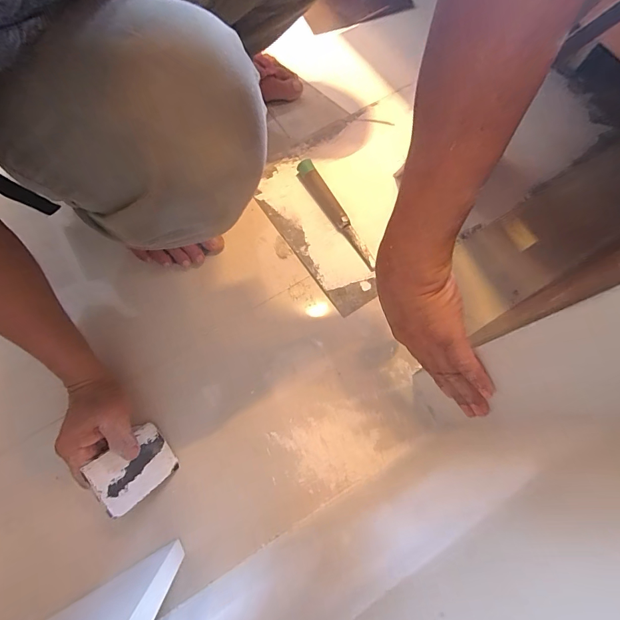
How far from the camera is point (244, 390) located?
0.49 meters

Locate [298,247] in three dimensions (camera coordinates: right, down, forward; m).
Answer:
(-0.020, -0.093, 0.562)

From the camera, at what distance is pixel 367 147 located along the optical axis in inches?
25.09

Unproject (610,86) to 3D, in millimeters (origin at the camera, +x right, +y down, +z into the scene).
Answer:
(501, -375, 669)

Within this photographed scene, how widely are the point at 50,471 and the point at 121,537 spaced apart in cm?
12.4

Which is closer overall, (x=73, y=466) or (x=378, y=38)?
(x=73, y=466)

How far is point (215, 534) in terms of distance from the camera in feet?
1.45

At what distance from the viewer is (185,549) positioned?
1.382 feet

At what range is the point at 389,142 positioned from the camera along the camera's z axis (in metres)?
0.64

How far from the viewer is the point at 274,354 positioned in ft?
1.67

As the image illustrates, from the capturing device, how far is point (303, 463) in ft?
1.52

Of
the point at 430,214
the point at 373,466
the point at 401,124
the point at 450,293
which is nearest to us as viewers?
the point at 430,214

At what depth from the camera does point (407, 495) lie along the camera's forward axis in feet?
1.11

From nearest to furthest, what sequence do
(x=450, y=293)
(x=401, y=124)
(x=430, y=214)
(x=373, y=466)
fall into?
(x=430, y=214), (x=450, y=293), (x=373, y=466), (x=401, y=124)

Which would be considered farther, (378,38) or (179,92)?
(378,38)

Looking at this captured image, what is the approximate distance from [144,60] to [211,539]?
47.5cm

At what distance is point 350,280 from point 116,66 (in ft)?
1.34

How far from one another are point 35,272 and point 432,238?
0.41 metres

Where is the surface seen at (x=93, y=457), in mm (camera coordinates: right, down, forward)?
(-237, 162, 390)

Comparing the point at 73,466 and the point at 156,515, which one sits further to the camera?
the point at 156,515

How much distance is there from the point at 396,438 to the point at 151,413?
1.022 ft

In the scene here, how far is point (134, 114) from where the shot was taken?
0.601 ft

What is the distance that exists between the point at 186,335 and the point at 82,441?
6.88 inches
